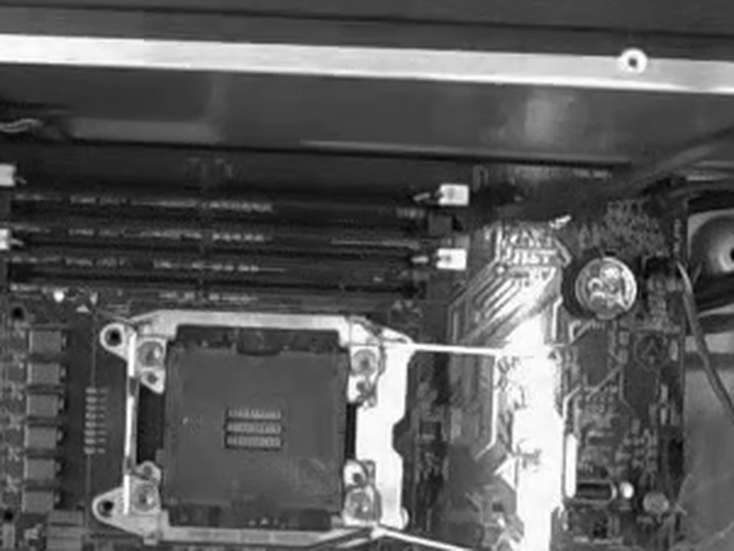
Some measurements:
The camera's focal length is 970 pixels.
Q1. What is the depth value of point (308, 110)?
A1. 26.1 centimetres

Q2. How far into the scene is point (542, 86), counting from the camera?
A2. 18.1 centimetres

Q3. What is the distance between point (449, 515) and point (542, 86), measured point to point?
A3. 18.4 centimetres

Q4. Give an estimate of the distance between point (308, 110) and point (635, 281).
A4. 13.4 centimetres

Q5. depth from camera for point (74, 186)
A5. 30.4 centimetres

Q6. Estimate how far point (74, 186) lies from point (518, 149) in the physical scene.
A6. 14.2 centimetres

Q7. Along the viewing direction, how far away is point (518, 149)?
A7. 31.2 centimetres

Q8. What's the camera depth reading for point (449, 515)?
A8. 32.6 centimetres

